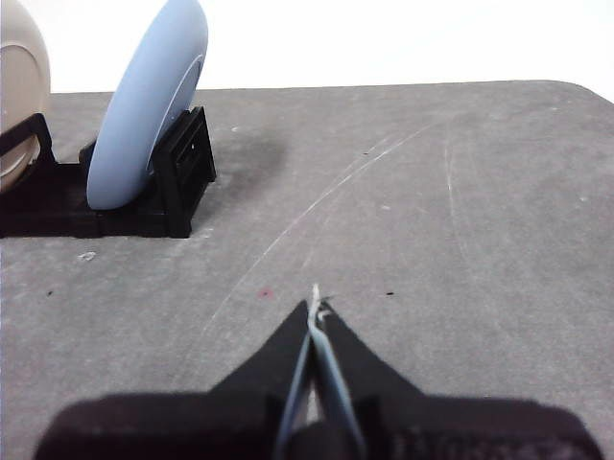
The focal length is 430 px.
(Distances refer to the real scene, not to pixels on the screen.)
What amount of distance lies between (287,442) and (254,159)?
442mm

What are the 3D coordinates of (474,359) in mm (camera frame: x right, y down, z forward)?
(95, 78, 259)

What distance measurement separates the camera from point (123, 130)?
285 mm

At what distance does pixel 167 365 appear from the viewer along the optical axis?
0.855 feet

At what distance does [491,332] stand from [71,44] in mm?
748

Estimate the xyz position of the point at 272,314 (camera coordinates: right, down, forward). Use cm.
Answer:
(-2.8, 5.9, 29.4)

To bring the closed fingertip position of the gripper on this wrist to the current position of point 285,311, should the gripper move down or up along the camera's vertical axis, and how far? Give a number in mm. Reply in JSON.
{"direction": "down", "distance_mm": 31}

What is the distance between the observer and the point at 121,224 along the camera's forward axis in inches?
14.63

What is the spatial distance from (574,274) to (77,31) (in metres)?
0.757

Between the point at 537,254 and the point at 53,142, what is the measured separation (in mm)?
573

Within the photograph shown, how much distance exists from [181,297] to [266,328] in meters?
0.071

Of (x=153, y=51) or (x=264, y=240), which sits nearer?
(x=153, y=51)

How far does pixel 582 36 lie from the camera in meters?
0.688

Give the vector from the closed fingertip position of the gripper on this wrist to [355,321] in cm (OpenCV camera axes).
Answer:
(2.7, 3.6, 15.3)

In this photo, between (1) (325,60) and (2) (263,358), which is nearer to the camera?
(2) (263,358)

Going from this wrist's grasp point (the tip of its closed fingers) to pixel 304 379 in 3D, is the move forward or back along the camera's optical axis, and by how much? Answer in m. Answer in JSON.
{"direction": "back", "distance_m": 0.028}

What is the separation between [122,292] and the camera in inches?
12.44

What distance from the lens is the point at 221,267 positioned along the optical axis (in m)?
0.338

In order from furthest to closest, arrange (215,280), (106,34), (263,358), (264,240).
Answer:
(106,34), (264,240), (215,280), (263,358)

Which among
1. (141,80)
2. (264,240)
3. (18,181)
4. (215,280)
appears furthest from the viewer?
(18,181)

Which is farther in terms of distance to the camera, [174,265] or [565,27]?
[565,27]

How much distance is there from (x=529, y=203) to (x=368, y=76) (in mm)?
413

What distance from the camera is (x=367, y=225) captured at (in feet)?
1.255

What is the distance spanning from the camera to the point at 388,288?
313 mm

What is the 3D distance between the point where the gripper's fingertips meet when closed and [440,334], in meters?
0.169

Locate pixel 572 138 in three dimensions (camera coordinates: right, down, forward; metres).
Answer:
(0.314, -0.110, 0.530)

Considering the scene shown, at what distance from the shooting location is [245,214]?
40.4cm
